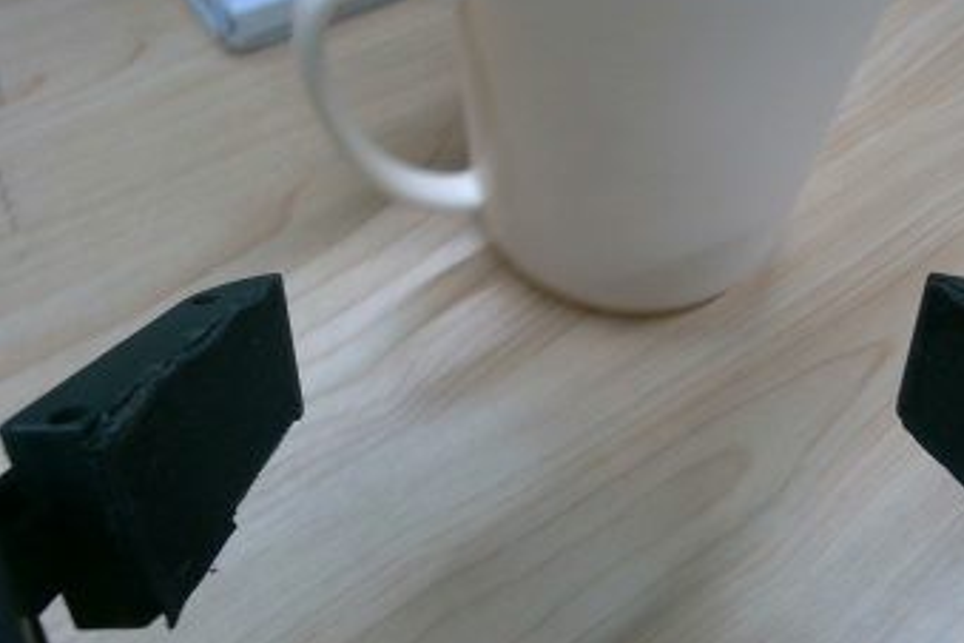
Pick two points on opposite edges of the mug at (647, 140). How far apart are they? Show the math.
Real size ≈ 10.2 cm
Endpoints: (336, 140), (820, 140)
Size in pixels = 820 − 336 = 484 px
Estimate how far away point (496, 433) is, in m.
0.142
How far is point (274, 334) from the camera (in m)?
0.080
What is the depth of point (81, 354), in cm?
14.9
